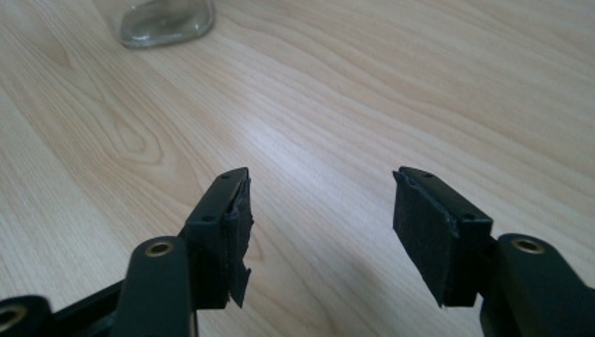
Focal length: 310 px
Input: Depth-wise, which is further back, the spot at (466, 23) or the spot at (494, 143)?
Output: The spot at (466, 23) is more distant.
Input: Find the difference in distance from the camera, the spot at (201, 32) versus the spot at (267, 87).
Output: 31 mm farther.
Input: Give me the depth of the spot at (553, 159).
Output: Somewhere near 150 mm.
